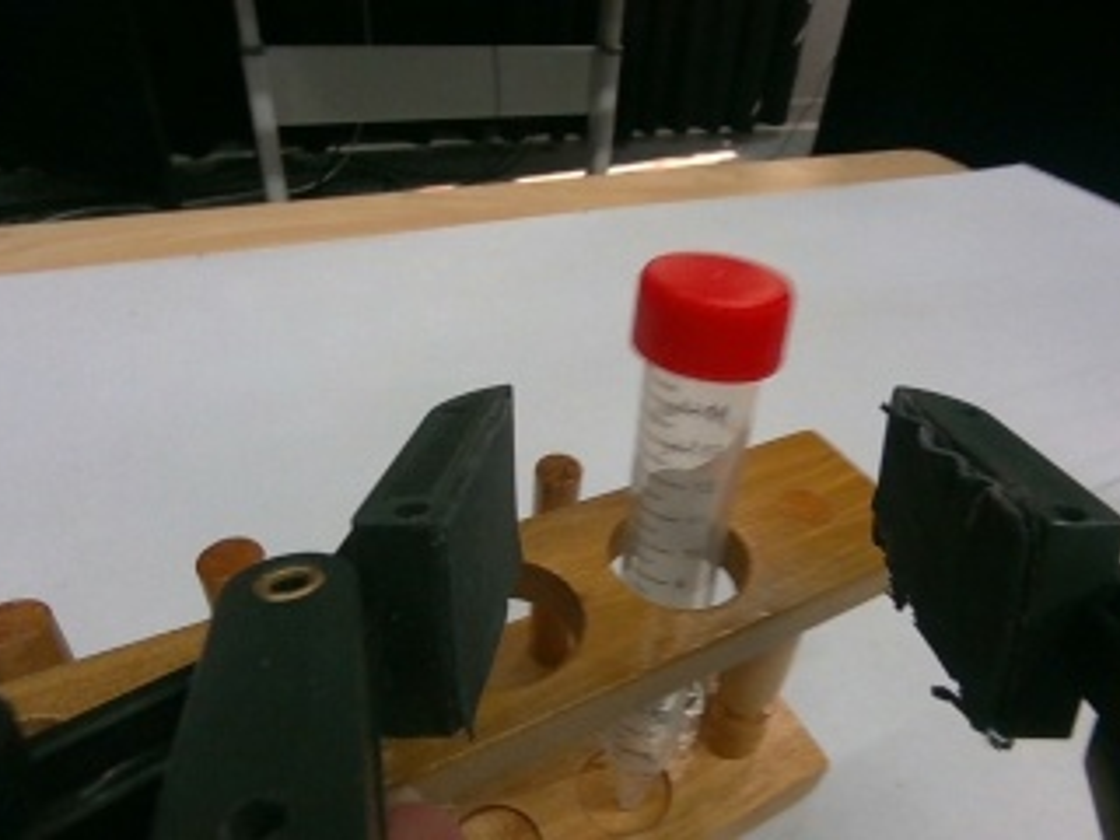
Operator: Give the depth of the red cap relative to the camera.
Robot: approx. 3.7 inches
Operator: Estimate the red cap's real width, not how big it looks in the image.
Robot: approx. 0.8 inches
